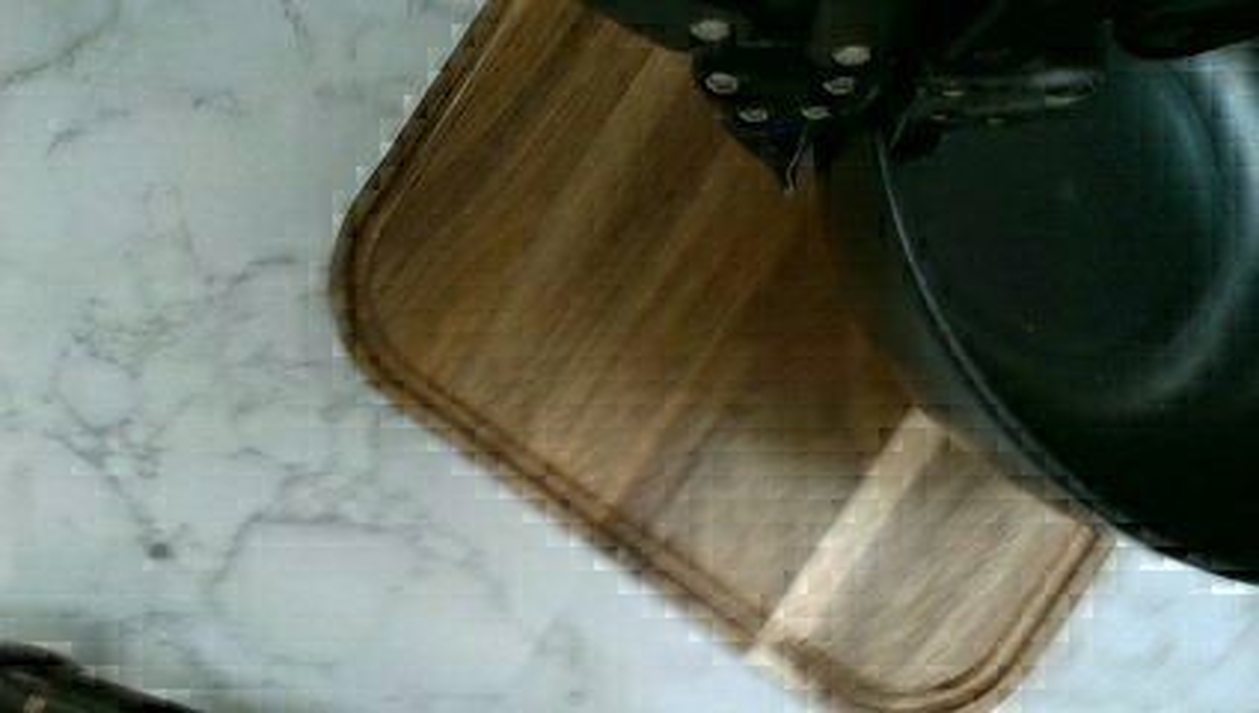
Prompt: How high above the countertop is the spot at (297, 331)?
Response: about 0.0 centimeters

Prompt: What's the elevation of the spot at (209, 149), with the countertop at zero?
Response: about 0.0 centimeters

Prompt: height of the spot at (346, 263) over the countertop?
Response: about 1.6 centimeters

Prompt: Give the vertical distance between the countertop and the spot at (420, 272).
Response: about 1.6 centimeters

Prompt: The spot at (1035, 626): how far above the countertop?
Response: about 1.6 centimeters

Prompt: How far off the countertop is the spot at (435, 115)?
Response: about 1.5 centimeters

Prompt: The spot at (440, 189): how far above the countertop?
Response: about 1.5 centimeters

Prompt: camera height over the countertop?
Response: about 36.5 centimeters

